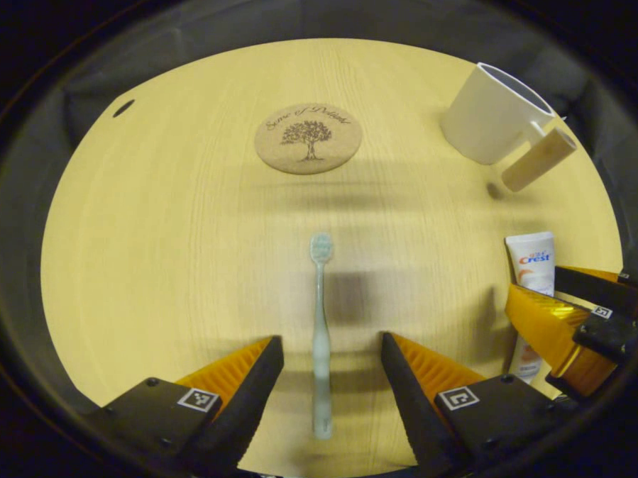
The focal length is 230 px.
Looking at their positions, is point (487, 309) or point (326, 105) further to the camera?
point (326, 105)

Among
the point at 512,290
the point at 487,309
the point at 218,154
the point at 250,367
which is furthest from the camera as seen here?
the point at 218,154

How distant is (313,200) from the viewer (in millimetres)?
178

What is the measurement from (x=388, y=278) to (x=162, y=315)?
7.77 inches

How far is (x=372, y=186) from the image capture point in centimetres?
18.0

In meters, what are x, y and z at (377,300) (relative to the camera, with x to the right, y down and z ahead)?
(0.043, 0.051, 0.157)

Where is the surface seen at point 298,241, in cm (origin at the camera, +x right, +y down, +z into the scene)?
(-1.6, 0.2, 17.0)

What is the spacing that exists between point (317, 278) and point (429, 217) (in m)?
0.107

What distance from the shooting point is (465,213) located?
172 millimetres

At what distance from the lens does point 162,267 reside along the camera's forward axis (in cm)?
16.8

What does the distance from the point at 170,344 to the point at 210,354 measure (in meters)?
0.044

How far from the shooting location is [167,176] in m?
0.191

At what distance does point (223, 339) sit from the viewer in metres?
0.152

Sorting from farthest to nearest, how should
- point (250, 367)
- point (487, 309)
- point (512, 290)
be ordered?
point (487, 309) > point (512, 290) > point (250, 367)

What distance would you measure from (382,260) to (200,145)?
0.724ft

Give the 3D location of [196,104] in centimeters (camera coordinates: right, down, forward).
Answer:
(-16.4, -20.5, 21.9)

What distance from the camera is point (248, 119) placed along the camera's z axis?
0.204 m

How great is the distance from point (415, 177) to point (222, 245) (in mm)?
176

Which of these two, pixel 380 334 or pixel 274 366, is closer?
pixel 274 366

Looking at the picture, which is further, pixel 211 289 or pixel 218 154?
pixel 218 154

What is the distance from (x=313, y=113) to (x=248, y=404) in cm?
26.3

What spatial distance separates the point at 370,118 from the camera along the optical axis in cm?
20.0

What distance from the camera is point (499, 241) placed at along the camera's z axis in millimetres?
164
